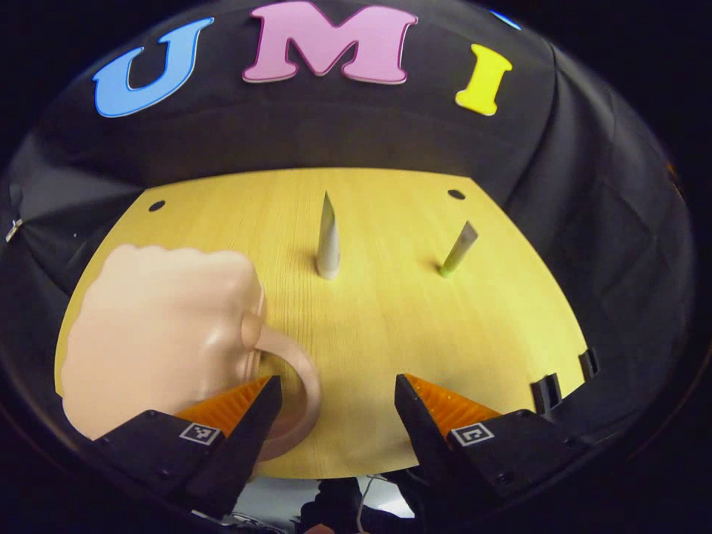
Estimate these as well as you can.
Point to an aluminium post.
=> No aluminium post in view, so I can't say.
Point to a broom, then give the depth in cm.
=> I don't see the broom anywhere in the frame.
